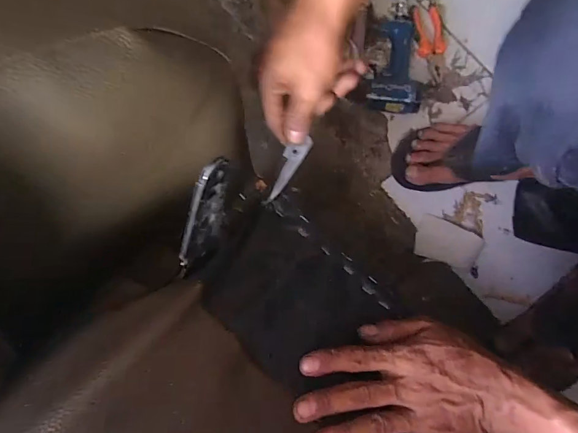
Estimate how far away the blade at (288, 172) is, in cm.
38.5
